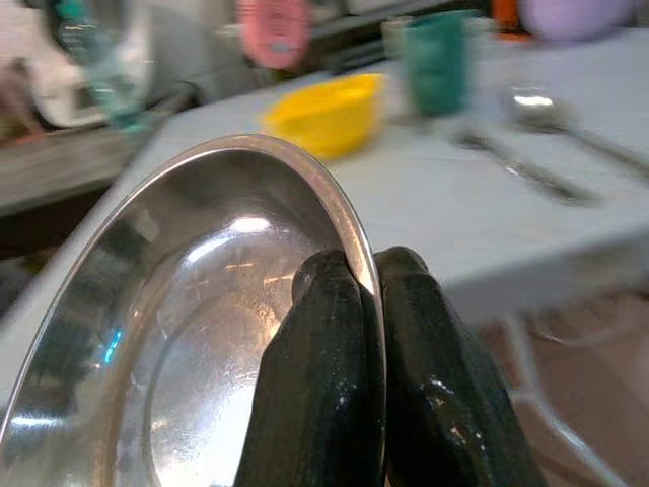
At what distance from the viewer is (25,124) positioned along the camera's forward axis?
1.045 meters

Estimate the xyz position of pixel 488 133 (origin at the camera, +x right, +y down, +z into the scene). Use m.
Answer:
(0.141, -0.093, 0.364)

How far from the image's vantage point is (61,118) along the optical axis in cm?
90.9

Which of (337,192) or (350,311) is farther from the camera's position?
(337,192)

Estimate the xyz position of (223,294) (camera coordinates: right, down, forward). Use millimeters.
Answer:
(-39, 21, 153)

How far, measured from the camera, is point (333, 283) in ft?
0.237

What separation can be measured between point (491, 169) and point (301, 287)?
0.263 m

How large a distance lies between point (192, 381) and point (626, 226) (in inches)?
9.02

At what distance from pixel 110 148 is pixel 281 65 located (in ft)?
1.171

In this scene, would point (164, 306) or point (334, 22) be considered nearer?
point (164, 306)

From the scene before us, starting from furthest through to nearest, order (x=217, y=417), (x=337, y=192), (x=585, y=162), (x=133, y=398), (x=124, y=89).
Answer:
(x=124, y=89) → (x=585, y=162) → (x=133, y=398) → (x=217, y=417) → (x=337, y=192)

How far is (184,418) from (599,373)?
100.9cm

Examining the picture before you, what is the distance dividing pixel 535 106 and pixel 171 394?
0.350 meters

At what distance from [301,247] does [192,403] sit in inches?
2.59

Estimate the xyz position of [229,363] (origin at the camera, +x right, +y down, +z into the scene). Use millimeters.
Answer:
(-33, 41, 137)

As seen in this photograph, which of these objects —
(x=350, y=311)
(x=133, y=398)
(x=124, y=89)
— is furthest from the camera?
(x=124, y=89)

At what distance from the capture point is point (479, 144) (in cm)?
34.7

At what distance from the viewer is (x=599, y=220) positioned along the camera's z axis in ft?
0.758

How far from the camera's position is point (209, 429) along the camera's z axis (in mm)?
131

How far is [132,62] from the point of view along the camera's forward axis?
89.4 cm

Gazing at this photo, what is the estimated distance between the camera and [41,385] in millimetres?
154

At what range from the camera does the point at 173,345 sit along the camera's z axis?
6.28 inches

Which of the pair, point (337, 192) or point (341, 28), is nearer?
point (337, 192)
